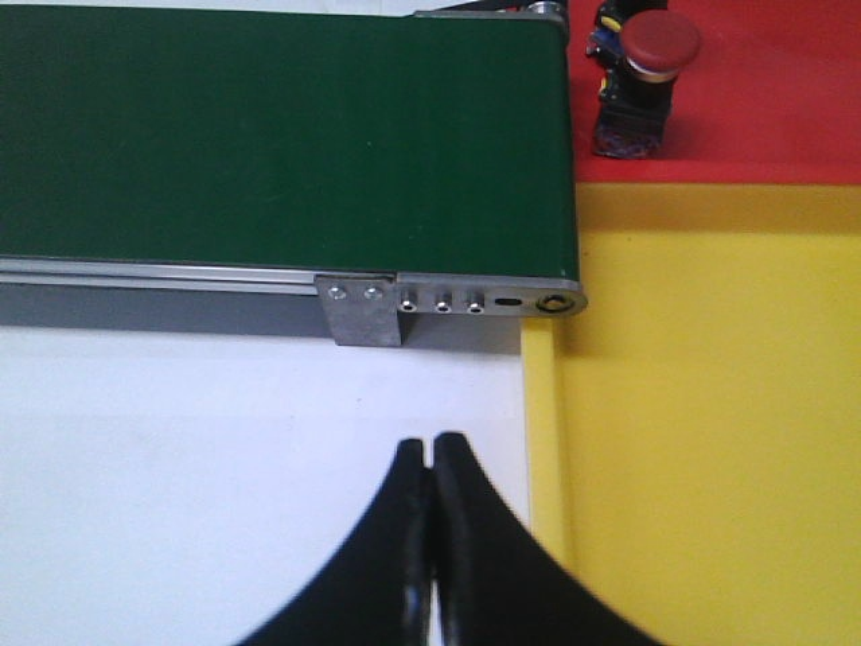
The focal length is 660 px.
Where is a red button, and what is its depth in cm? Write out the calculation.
Pixel: (659, 39)
Opposite edges: (620, 41), (700, 41)
Apparent size = 700 − 620 = 80 px
Physical size ≈ 3.7 cm
Distance = focal length × physical size ÷ apparent size = 660 × 3.7 ÷ 80 = 30.5 cm
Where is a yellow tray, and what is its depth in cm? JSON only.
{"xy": [694, 404], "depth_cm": 32.0}
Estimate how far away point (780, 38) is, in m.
0.432
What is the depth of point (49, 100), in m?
0.323
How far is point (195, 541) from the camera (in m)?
0.302
